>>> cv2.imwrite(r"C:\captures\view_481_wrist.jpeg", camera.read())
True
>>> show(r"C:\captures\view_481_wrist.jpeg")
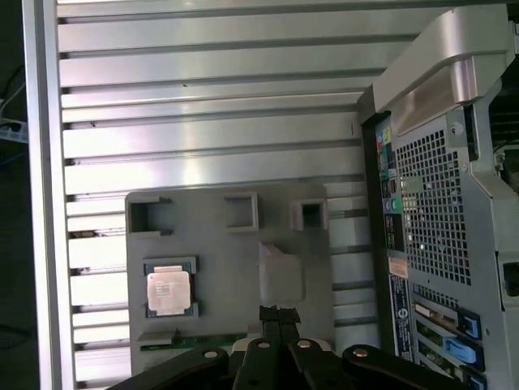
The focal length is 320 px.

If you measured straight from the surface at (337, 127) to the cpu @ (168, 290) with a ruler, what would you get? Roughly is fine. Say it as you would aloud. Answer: twenty-five centimetres
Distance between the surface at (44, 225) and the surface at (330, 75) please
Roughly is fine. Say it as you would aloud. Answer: thirty-six centimetres
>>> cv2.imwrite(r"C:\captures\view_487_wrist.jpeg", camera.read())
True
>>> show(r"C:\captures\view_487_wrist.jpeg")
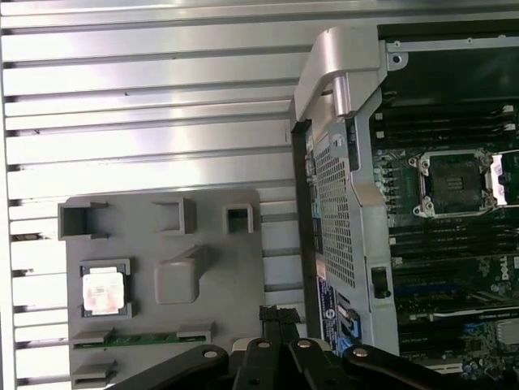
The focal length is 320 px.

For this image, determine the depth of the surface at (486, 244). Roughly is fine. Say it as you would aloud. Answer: thirty-six centimetres
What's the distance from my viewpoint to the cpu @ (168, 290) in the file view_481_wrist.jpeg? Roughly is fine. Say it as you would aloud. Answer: thirty-three centimetres
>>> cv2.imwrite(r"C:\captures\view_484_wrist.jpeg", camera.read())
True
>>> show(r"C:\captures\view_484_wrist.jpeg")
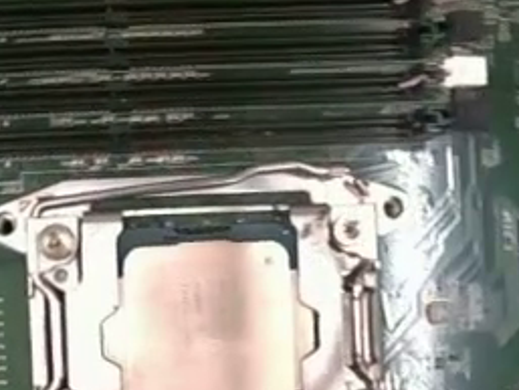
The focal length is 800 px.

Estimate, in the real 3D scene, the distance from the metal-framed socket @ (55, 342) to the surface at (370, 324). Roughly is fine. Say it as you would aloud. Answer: eight centimetres
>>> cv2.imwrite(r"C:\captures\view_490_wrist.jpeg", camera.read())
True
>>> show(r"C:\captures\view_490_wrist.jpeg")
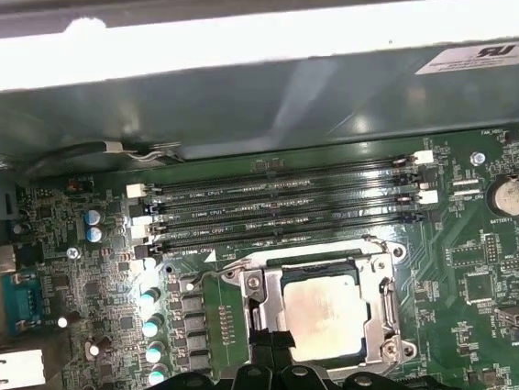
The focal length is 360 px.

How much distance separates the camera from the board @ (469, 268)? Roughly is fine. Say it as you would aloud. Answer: twenty-one centimetres
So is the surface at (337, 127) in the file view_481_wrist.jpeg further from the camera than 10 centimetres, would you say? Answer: yes
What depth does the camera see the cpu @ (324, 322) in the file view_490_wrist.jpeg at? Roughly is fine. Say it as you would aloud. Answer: nineteen centimetres
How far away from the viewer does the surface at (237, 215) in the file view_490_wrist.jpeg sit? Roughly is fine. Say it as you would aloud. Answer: twenty centimetres
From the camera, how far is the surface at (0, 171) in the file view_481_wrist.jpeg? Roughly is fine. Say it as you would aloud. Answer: one hundred thirteen centimetres
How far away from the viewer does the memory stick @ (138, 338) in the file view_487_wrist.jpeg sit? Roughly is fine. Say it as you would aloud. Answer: thirty-five centimetres
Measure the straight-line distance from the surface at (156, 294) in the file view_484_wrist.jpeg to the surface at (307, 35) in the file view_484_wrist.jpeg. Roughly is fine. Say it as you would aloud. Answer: seven centimetres
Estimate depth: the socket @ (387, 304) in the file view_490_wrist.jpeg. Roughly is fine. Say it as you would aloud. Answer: twenty centimetres
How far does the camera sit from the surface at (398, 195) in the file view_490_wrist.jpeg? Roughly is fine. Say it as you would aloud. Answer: twenty centimetres
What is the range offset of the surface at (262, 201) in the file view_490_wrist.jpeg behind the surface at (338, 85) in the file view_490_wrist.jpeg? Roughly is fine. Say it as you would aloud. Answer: nine centimetres
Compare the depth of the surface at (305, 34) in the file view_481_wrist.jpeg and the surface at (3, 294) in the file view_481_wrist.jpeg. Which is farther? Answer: the surface at (3, 294) in the file view_481_wrist.jpeg
